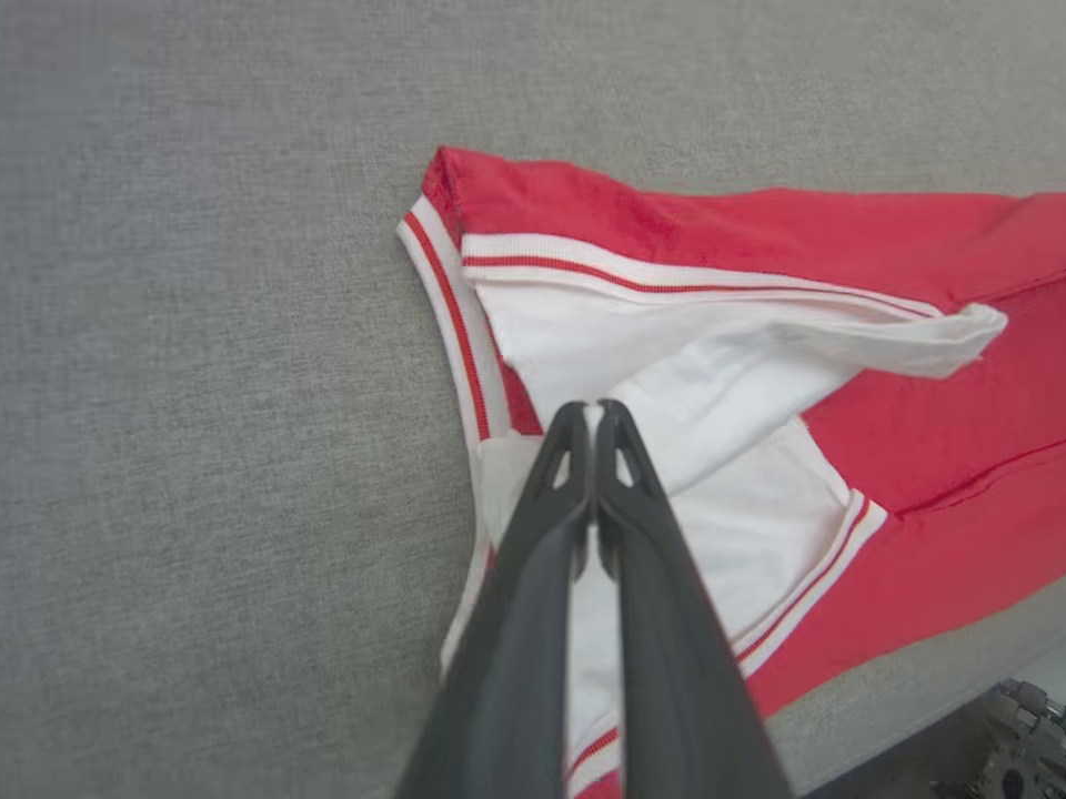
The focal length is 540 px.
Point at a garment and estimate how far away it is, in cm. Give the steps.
Location: (882, 473)
Opposite edges: (827, 678), (843, 194)
Apparent size = √((843 − 827)² + (678 − 194)²) = 484 px
Real size ≈ 19.6 cm
Depth = focal length × real size ÷ apparent size = 540 × 19.6 ÷ 484 = 21.9 cm
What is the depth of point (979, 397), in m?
0.239
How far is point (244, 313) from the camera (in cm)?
16.4
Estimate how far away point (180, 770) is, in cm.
13.9
